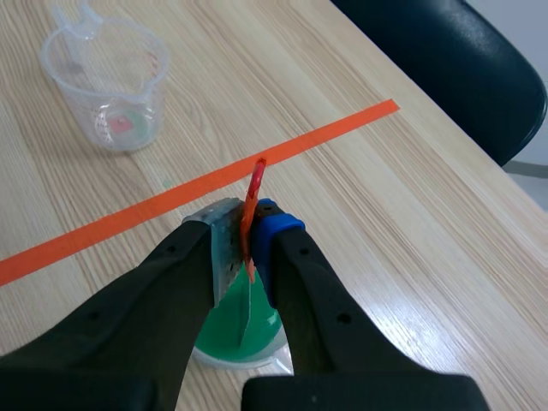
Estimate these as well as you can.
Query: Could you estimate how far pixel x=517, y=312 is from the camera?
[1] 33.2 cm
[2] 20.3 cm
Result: [1] 33.2 cm
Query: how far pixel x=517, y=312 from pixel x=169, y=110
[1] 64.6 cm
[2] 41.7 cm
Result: [2] 41.7 cm
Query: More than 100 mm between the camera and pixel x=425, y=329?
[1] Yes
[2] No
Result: [1] Yes
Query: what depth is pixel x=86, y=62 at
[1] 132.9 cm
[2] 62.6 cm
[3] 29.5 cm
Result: [3] 29.5 cm
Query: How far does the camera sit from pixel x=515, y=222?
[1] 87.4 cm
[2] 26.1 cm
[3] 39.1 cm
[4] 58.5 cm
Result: [3] 39.1 cm
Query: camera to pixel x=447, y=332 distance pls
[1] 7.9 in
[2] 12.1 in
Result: [2] 12.1 in
